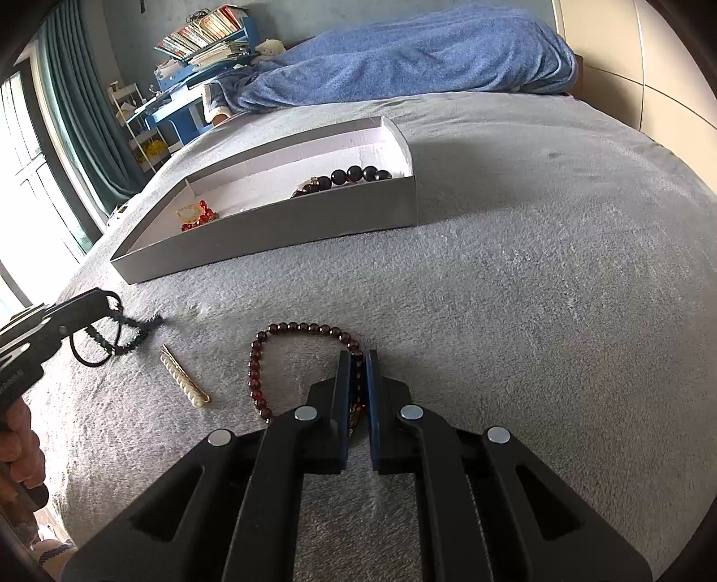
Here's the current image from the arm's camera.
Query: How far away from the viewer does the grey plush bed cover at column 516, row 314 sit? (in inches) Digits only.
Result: 4.6
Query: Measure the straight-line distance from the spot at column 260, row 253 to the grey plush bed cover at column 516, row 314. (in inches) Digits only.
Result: 6.7
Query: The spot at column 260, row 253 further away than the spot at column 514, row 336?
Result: yes
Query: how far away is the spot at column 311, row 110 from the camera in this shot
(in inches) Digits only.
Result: 25.9
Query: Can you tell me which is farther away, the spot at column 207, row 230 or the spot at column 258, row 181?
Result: spot at column 258, row 181
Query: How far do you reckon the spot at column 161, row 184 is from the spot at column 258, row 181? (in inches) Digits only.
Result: 15.4
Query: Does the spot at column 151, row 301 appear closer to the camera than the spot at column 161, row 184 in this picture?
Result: yes
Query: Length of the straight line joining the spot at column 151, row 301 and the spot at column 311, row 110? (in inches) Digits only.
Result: 28.0
